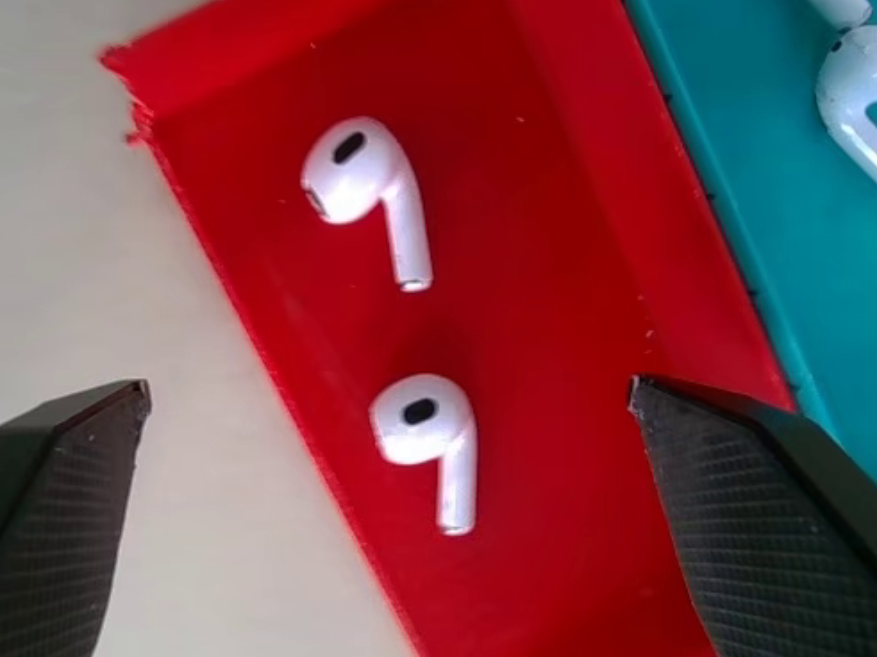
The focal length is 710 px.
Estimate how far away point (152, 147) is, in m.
0.141
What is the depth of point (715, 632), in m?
0.080
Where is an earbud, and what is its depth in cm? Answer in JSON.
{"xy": [358, 168], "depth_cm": 13.7}
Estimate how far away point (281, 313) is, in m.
0.150
